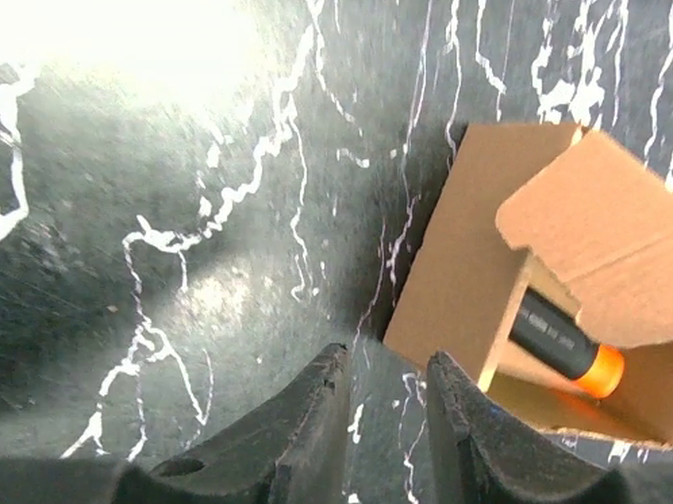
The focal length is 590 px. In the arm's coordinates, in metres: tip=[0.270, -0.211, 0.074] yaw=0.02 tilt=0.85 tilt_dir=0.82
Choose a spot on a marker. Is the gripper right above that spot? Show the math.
Marker: pixel (569, 347)
Spot straight below the gripper: (277, 303)
Offset right in the picture ~ 0.124 m
Offset up in the picture ~ -0.038 m
Picture right, in the arm's axes = (cos(yaw), sin(yaw)) = (cos(0.02), sin(0.02)) = (1.000, 0.020)
Picture up, in the arm's axes = (-sin(yaw), cos(yaw)) = (-0.020, 1.000)
Move = offset right * picture right + offset up * picture up = 0.124 * (1.000, 0.020) + (-0.038) * (-0.020, 1.000) = (0.125, -0.036) m
New position = tip + move = (0.270, -0.211) + (0.125, -0.036) = (0.395, -0.247) m
Length of the move = sqrt(0.125**2 + (-0.036)**2) = 0.130 m
Lined up (within 0.02 m)? 0.130 >= 0.02, so no
